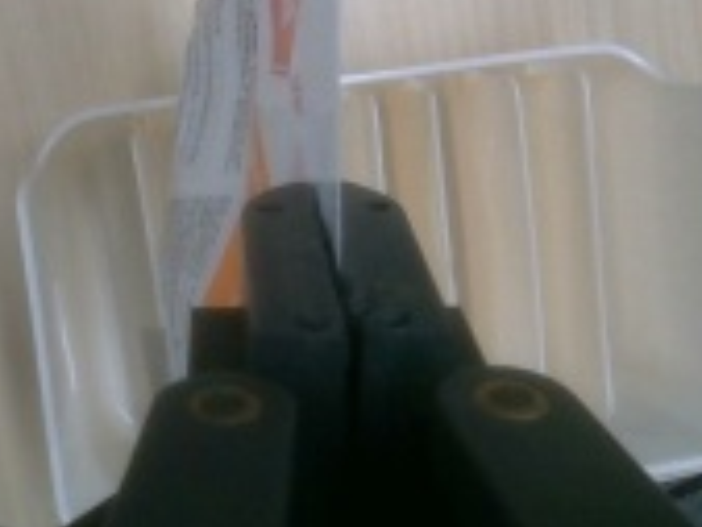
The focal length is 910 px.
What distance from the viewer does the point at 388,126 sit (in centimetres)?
37.1

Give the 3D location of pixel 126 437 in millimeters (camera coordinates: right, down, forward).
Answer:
(-93, 71, 368)

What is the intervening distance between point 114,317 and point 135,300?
1.1 cm

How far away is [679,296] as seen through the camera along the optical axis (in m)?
0.361

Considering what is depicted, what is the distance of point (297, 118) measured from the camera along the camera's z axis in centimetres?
12.4

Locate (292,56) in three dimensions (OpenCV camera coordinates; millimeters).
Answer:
(-8, -28, 121)

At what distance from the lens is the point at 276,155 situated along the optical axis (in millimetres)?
136

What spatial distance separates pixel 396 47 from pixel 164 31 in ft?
0.310

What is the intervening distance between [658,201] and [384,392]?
0.301 metres

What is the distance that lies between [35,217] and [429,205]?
170 millimetres

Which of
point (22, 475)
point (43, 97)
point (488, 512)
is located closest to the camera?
point (488, 512)

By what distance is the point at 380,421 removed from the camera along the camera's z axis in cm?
8.4

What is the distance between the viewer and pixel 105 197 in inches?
13.76

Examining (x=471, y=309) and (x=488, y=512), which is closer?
(x=488, y=512)

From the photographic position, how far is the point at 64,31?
33.6 centimetres

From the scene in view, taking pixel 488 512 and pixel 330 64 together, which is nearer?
pixel 488 512

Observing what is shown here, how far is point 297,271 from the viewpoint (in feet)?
0.303

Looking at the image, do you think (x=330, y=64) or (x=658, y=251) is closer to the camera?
(x=330, y=64)

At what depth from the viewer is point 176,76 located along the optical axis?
1.149 feet

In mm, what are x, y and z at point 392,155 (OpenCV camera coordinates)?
(16, -45, 373)

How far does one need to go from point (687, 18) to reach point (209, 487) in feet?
1.264

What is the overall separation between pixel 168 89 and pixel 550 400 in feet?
0.982

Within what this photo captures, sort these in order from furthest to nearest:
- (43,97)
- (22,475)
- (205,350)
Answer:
(22,475) > (43,97) > (205,350)
